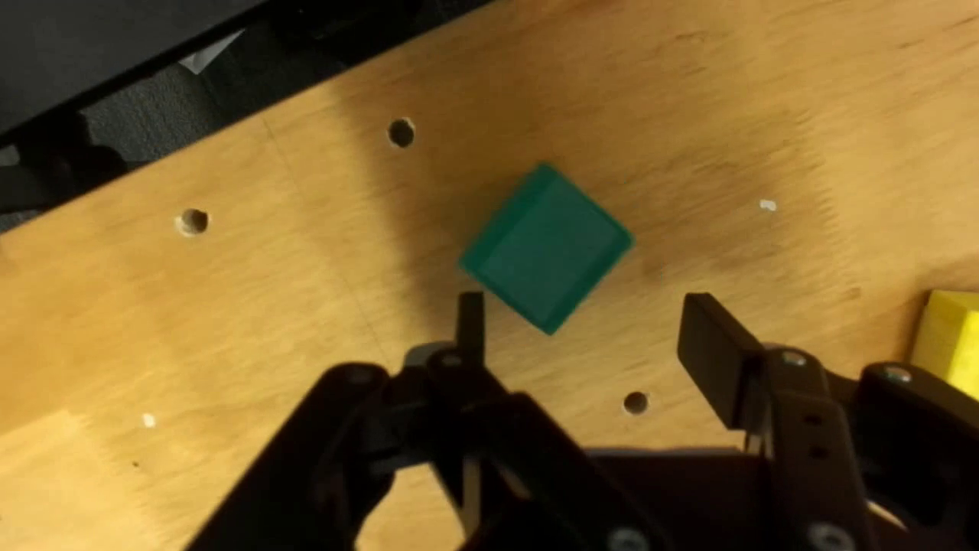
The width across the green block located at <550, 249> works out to 40 mm.
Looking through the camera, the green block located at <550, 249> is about 179 mm away.
